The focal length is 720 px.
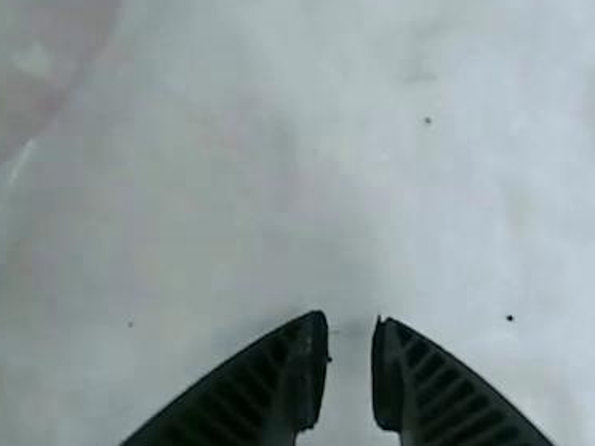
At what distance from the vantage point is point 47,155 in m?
0.147

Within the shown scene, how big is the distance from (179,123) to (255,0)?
0.089 feet

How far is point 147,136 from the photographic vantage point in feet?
0.473

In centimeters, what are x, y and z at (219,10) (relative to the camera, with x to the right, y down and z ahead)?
(-1.4, -3.9, 13.7)

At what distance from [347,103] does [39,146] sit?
6.0 centimetres

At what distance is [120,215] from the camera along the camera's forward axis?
14.8 cm

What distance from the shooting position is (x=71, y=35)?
0.459ft

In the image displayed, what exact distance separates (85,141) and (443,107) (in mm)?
69

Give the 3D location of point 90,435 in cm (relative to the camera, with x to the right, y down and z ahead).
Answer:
(-4.5, 4.6, 16.0)

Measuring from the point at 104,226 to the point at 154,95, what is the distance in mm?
28

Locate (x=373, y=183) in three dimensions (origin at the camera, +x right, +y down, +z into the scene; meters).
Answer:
(0.015, -0.008, 0.142)

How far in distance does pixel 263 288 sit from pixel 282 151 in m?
0.029

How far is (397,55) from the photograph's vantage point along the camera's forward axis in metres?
0.136

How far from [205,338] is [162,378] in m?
0.013

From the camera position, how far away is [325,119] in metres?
0.140

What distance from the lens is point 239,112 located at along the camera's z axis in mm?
141

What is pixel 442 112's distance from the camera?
138 mm

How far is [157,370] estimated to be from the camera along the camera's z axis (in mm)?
156
